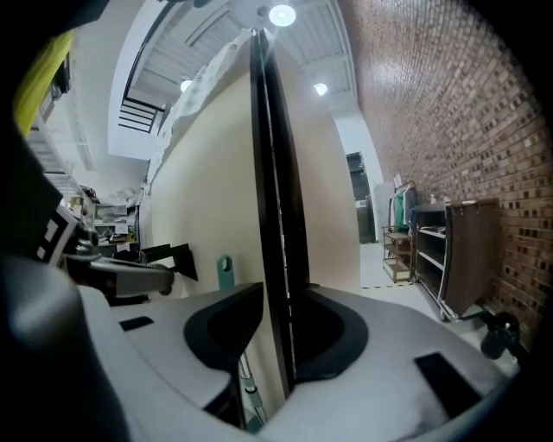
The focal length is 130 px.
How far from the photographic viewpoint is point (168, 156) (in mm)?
422

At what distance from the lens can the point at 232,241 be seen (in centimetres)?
19.8

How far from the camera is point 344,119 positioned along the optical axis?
12.579 feet

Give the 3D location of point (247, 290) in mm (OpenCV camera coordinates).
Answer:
(-22, 54, 89)

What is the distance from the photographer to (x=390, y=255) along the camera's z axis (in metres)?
1.834

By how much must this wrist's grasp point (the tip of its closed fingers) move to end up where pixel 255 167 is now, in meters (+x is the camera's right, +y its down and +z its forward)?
(-0.022, -0.124, 0.065)

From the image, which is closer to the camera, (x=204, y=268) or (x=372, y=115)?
(x=204, y=268)

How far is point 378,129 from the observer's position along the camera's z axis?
2.646m

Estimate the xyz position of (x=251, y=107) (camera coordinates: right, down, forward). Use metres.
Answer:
(-0.041, -0.186, 0.177)

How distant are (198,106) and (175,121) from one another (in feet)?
0.300

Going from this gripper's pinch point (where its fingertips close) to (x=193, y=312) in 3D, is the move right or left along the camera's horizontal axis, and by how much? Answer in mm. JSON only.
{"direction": "left", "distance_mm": 36}

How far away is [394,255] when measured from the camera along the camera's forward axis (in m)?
1.718

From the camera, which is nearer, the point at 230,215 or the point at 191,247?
the point at 230,215

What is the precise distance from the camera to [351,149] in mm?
3824

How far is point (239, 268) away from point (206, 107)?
16.03 inches

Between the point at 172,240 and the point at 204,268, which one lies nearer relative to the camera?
the point at 204,268

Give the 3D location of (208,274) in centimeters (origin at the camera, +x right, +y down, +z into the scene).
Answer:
(-14.3, 12.0, 24.3)

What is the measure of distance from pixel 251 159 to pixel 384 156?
4396 millimetres

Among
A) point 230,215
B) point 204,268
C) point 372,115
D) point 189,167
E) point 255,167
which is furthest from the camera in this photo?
point 372,115

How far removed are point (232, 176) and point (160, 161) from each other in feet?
1.907

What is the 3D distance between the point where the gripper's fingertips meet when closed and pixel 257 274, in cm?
7.4

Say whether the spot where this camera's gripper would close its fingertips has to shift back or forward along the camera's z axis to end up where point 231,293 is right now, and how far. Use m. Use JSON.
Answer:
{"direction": "back", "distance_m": 0.028}

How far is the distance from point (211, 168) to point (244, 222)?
0.140 metres

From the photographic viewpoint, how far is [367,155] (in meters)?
3.516

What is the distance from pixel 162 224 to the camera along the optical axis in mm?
445

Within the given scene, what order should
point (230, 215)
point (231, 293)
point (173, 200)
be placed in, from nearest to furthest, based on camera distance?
point (231, 293) < point (230, 215) < point (173, 200)

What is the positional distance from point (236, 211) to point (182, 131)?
395 mm
